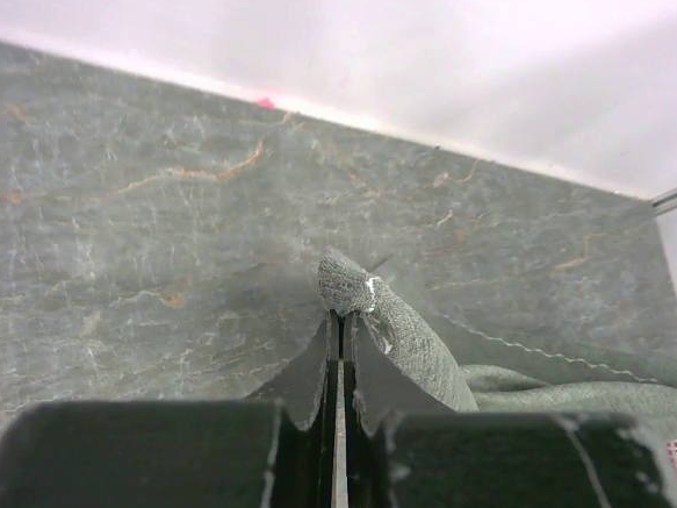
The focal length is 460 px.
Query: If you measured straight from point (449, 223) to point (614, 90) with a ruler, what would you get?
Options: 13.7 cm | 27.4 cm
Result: 27.4 cm
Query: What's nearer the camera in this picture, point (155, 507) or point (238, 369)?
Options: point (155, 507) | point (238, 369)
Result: point (155, 507)
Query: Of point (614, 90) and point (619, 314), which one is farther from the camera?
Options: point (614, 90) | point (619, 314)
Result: point (619, 314)
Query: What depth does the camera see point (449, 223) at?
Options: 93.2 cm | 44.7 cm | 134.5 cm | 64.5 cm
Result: 64.5 cm
